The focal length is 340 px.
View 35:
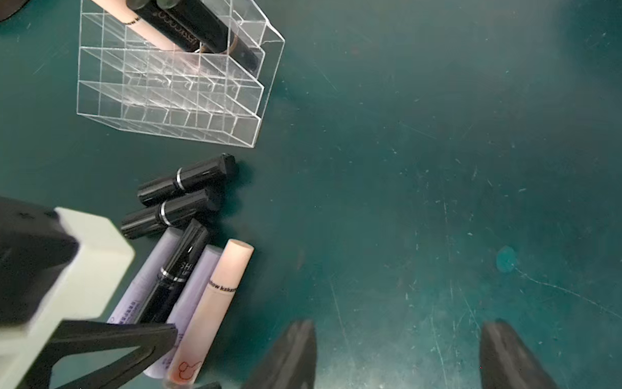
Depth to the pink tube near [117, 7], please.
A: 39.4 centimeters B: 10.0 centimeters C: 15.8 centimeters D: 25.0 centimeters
D: 25.0 centimeters
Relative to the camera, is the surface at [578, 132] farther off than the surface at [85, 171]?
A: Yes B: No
B: No
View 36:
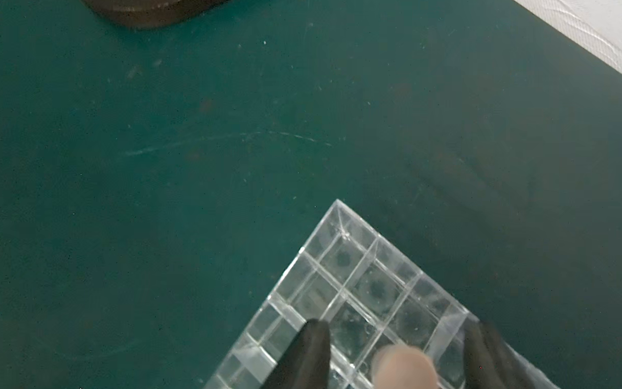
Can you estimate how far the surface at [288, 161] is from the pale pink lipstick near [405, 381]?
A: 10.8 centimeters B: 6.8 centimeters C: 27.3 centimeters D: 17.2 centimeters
D: 17.2 centimeters
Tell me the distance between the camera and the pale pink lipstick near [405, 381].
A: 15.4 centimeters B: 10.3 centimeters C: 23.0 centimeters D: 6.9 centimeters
B: 10.3 centimeters
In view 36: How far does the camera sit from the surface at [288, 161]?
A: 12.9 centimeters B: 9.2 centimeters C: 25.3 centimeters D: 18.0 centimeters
C: 25.3 centimeters
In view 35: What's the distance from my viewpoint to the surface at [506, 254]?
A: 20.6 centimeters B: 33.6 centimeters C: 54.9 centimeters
A: 20.6 centimeters
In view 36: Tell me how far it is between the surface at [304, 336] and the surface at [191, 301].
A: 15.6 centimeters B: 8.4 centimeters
A: 15.6 centimeters
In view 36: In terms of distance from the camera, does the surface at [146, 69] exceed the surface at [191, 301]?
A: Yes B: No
A: Yes
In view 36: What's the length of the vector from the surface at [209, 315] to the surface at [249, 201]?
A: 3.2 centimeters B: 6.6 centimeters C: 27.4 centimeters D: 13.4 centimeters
B: 6.6 centimeters
